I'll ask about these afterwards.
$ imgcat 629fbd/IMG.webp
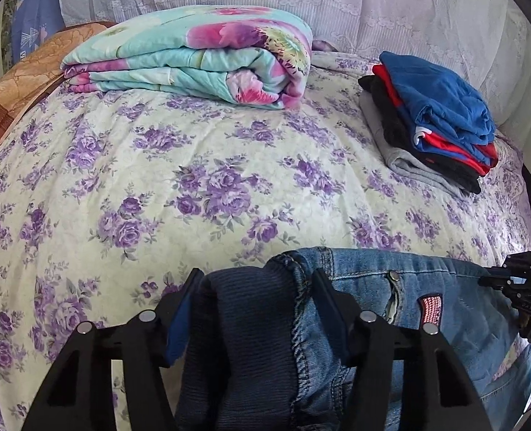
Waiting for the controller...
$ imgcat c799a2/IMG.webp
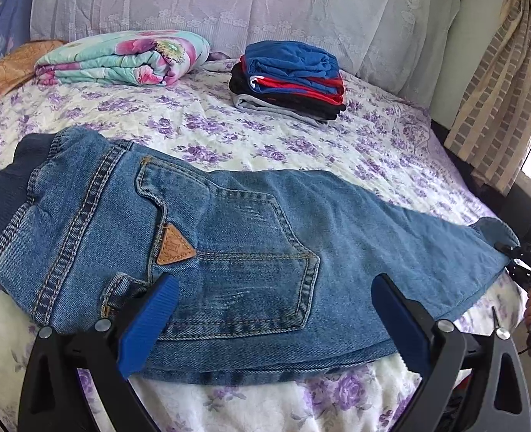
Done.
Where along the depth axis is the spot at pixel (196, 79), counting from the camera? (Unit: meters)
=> approx. 0.579 m
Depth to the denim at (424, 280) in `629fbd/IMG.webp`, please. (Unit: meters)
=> approx. 0.144 m
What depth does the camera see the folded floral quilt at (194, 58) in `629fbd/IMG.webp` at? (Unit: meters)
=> approx. 0.232 m
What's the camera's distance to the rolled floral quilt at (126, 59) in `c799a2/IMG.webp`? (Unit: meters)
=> approx. 0.371 m
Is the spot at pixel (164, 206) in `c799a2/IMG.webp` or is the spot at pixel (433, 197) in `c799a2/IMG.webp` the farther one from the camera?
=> the spot at pixel (433, 197) in `c799a2/IMG.webp`
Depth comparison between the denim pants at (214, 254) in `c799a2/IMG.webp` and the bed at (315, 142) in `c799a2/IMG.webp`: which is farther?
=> the bed
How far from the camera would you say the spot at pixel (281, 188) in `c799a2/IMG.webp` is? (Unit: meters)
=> approx. 0.191 m
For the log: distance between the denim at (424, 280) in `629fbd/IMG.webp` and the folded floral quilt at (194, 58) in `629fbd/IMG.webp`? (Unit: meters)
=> approx. 0.352 m
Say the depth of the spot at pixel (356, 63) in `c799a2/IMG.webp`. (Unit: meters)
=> approx. 0.747 m
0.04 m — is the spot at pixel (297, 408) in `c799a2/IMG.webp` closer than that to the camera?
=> no
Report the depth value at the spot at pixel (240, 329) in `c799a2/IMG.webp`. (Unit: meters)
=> approx. 0.101 m
